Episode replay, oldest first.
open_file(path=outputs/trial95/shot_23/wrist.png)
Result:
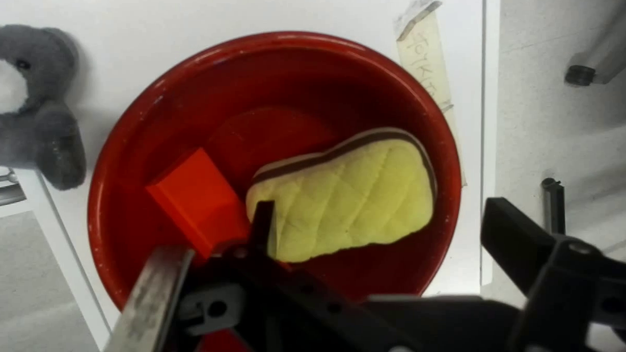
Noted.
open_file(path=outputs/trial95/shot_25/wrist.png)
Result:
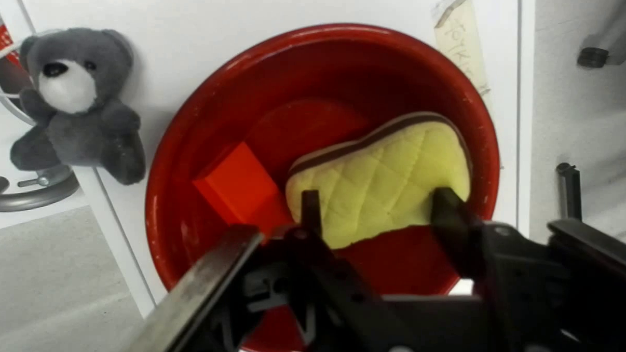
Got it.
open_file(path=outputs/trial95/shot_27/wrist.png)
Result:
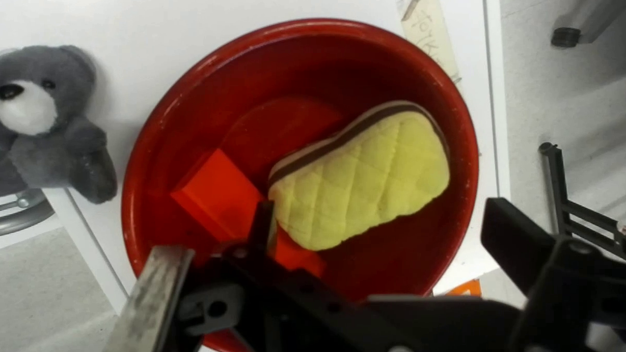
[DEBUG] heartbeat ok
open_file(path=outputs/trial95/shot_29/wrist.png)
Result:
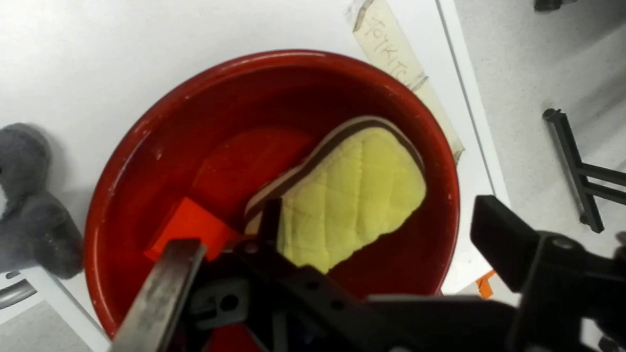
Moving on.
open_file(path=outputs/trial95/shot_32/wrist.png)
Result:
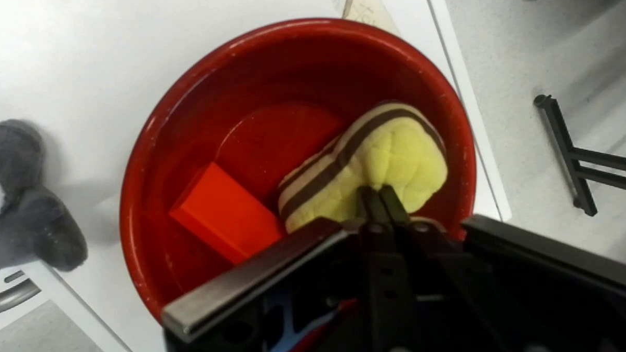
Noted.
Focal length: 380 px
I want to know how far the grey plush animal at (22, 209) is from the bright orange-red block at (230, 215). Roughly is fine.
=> roughly 8 cm
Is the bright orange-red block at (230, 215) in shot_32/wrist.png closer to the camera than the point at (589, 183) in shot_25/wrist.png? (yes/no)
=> yes
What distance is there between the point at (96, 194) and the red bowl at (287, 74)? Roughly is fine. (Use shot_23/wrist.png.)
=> roughly 9 cm
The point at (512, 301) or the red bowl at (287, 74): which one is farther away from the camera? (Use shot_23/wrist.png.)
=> the point at (512, 301)
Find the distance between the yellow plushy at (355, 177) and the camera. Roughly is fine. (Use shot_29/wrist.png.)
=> roughly 15 cm
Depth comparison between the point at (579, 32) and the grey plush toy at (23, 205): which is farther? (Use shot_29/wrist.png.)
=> the point at (579, 32)
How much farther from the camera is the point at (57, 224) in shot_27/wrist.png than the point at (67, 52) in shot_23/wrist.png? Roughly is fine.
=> 37 cm
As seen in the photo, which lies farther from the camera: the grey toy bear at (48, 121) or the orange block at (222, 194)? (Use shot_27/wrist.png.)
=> the orange block
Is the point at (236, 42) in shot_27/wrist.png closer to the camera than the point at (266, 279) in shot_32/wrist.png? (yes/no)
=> no
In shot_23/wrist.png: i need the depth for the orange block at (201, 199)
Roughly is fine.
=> roughly 18 cm
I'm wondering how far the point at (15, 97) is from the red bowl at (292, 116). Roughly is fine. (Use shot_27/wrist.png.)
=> roughly 12 cm
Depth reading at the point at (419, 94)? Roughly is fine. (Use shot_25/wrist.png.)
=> roughly 18 cm
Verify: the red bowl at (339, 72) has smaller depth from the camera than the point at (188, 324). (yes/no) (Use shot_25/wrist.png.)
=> no
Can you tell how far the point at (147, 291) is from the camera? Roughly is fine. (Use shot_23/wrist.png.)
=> roughly 10 cm
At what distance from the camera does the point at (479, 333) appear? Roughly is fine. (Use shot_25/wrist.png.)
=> roughly 9 cm
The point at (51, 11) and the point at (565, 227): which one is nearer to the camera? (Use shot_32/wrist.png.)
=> the point at (51, 11)
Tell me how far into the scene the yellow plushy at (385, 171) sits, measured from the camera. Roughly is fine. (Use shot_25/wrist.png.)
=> roughly 17 cm
